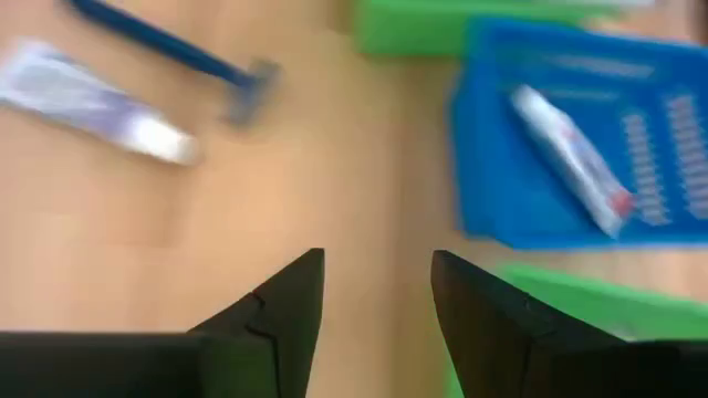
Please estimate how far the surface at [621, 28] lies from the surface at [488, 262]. Around 22 centimetres.
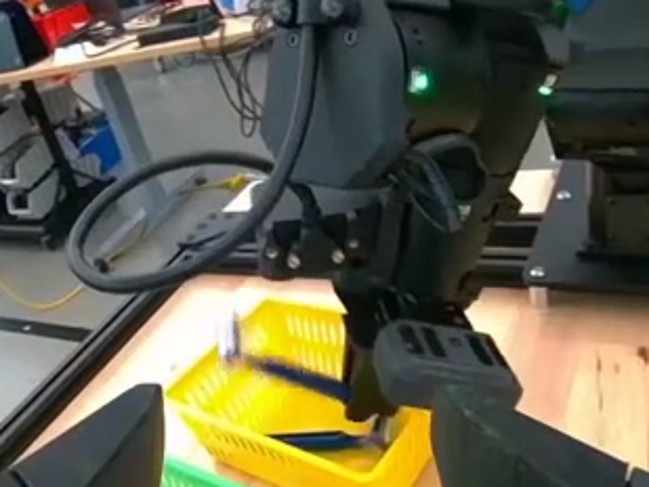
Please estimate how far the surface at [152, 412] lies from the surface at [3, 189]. Around 296 centimetres.
